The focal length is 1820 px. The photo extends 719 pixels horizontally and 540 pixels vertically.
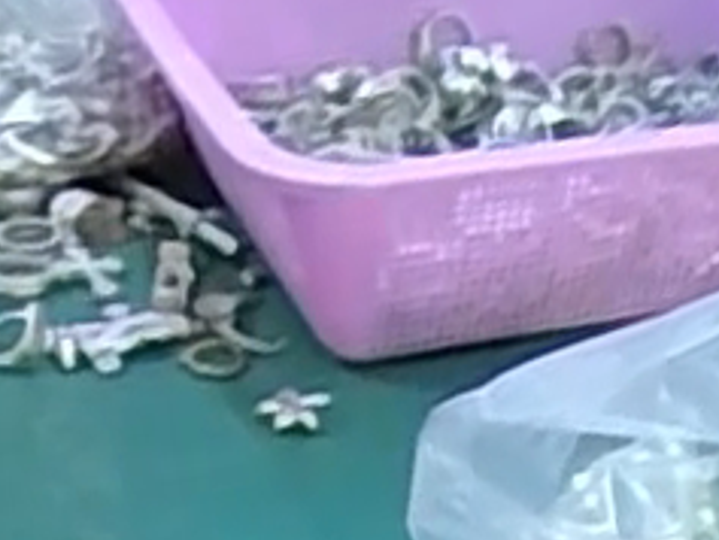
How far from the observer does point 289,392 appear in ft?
1.772

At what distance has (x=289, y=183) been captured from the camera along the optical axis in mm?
506

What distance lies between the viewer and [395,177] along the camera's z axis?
507 mm

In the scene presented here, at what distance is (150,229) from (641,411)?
0.276 metres

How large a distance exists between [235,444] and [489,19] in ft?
0.883

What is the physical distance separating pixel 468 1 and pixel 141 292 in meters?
0.200

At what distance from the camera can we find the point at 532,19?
0.741 metres

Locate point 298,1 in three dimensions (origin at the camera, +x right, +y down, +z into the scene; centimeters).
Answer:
(-2.2, -10.1, 70.0)

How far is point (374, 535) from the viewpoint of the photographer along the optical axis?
1.585ft

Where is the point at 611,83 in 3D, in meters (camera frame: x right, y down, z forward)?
(0.100, -0.074, 0.721)

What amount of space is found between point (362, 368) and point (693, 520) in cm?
14.3

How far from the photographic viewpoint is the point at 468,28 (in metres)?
0.724

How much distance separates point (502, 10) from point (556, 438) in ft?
1.178

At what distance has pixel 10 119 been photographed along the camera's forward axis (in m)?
0.640

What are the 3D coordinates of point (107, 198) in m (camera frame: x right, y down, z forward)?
(-0.086, -0.024, 0.647)

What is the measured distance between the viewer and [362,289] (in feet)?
1.791

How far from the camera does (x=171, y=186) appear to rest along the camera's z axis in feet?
2.130
